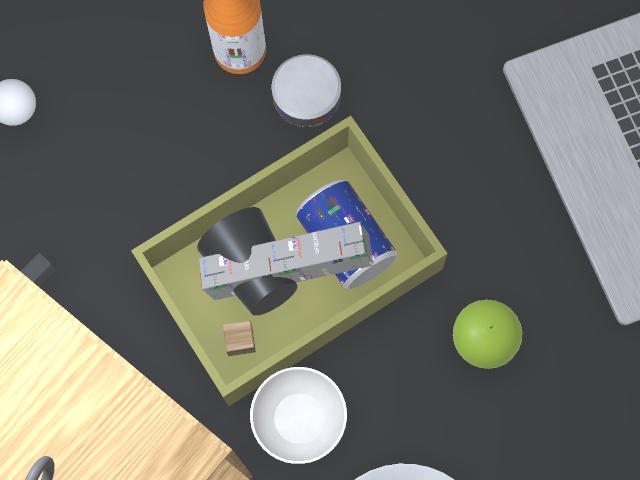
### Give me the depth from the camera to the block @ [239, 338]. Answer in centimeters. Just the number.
143

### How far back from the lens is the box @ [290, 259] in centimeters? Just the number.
139

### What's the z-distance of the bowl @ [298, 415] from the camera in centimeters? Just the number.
144

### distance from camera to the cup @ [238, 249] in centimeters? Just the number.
141

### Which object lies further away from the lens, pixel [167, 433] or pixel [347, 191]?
pixel [347, 191]

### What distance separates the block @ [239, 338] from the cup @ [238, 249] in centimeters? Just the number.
11

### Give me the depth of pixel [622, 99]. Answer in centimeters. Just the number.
153

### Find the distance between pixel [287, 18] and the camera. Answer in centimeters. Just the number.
158

